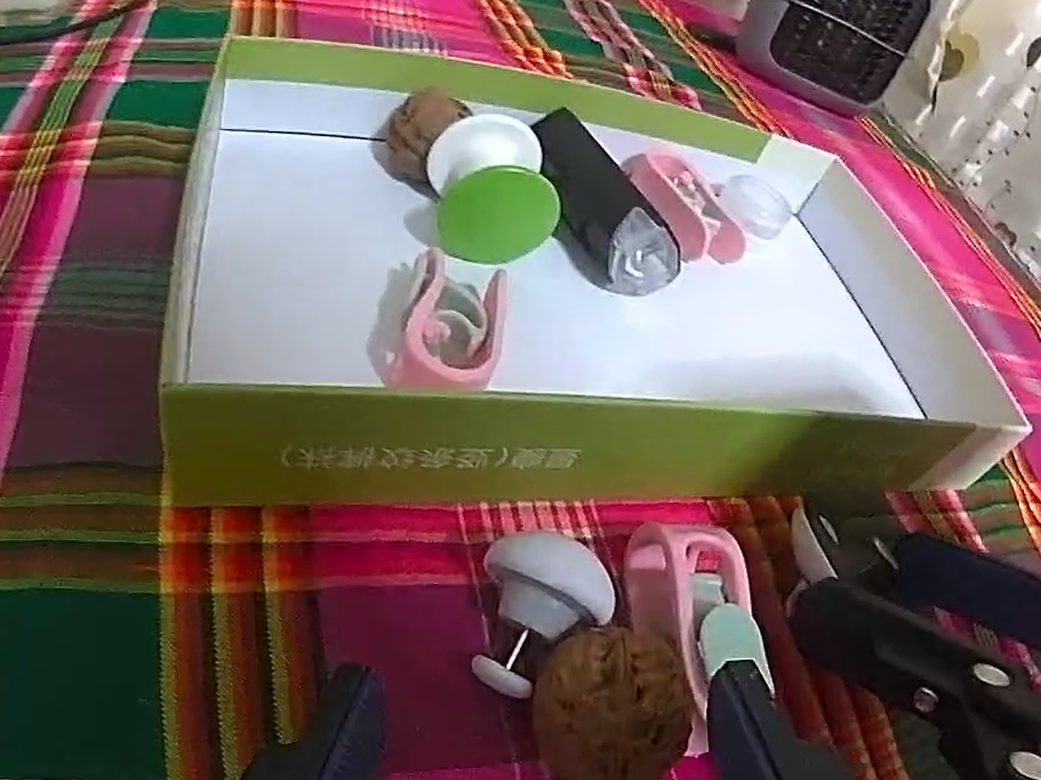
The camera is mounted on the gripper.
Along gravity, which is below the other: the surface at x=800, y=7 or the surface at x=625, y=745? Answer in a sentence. Of the surface at x=800, y=7 and the surface at x=625, y=745, the surface at x=625, y=745 is lower.
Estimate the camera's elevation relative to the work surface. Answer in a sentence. The lens's height over the work surface is 5.1 inches.
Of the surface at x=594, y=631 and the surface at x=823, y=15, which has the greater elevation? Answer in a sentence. Of the surface at x=594, y=631 and the surface at x=823, y=15, the surface at x=823, y=15 is higher.
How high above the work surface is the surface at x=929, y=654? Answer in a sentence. Relative to the work surface, the height of the surface at x=929, y=654 is 1.5 inches.
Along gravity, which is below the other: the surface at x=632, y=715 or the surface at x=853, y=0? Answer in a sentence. The one that's lower is the surface at x=632, y=715.
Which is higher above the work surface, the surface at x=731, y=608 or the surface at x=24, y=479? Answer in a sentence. Of the surface at x=731, y=608 and the surface at x=24, y=479, the surface at x=731, y=608 is higher.
